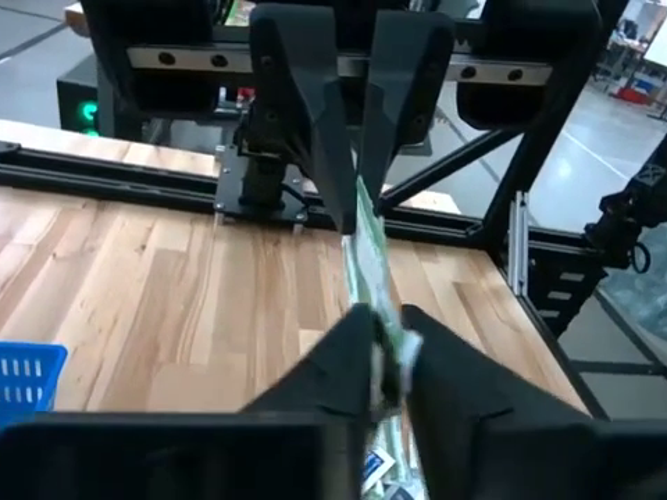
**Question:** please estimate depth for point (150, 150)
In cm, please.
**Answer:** Its depth is about 72.2 cm.

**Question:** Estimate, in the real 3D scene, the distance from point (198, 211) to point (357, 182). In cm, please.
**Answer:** They're about 51.2 cm apart.

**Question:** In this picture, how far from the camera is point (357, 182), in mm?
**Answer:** That's 141 mm.

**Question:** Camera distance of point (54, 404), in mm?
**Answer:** It's 355 mm away.

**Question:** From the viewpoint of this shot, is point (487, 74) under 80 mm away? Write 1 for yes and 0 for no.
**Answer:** 0

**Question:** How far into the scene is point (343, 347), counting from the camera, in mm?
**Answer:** Maybe 80 mm.

